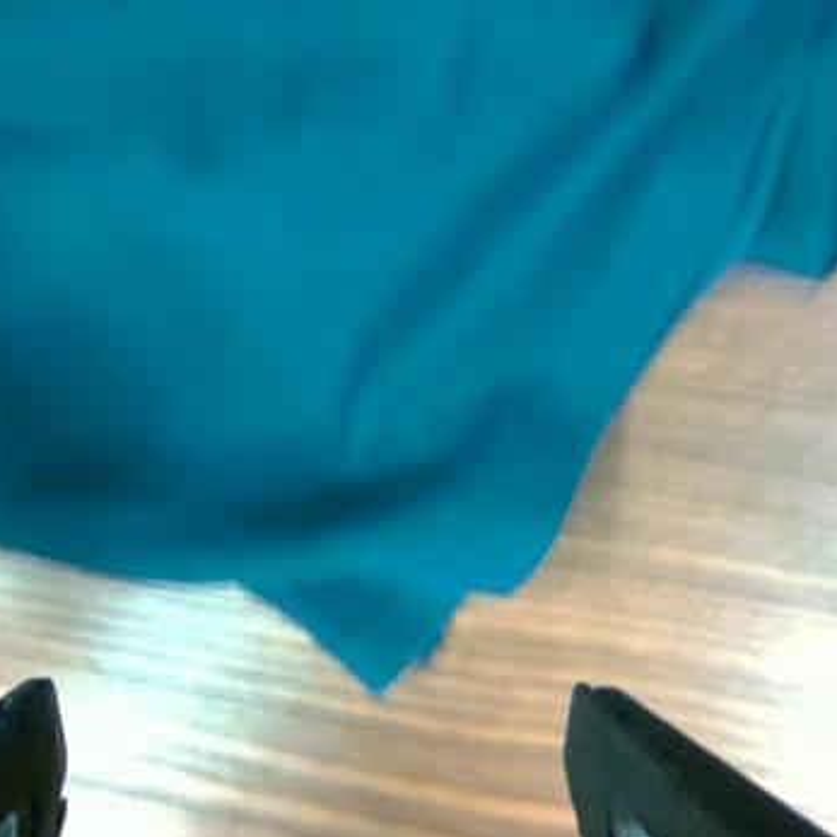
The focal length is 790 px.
hand-cam up/down offset from the gripper axis to the fabric seen at <213, 276> ... 1.1 cm up
end effector to the fabric seen at <213, 276> axial ... 18.3 cm
the fabric seen at <213, 276> lateral offset from jaws ... 4.0 cm left
